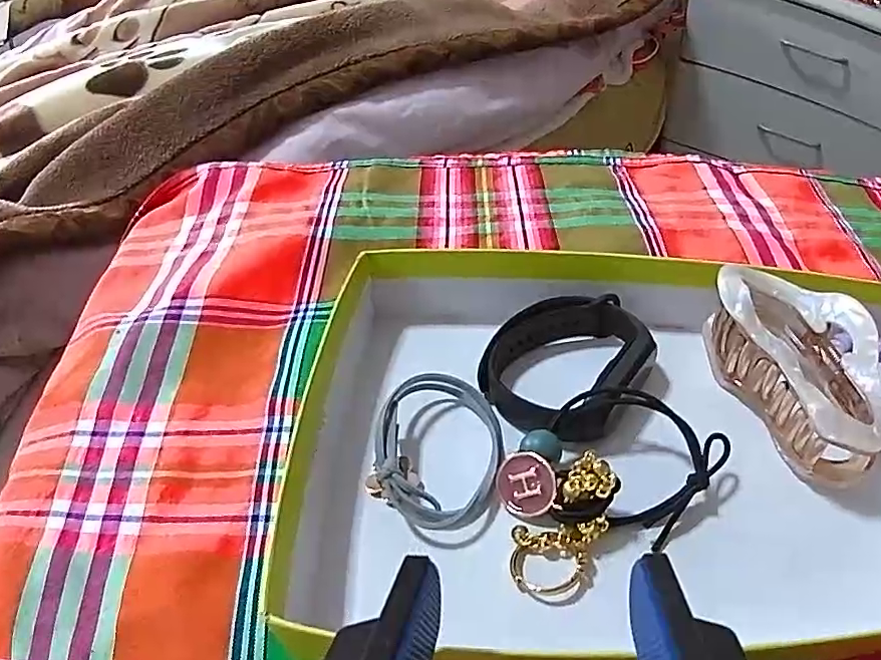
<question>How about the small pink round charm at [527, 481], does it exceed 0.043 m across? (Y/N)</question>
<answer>N</answer>
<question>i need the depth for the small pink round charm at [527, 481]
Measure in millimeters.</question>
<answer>Roughly 185 mm from the viewpoint.</answer>
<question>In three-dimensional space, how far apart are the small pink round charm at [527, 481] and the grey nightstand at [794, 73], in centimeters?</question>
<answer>Close to 82.8 cm.</answer>
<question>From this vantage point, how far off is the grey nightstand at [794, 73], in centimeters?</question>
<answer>I'd estimate 72.5 cm.</answer>
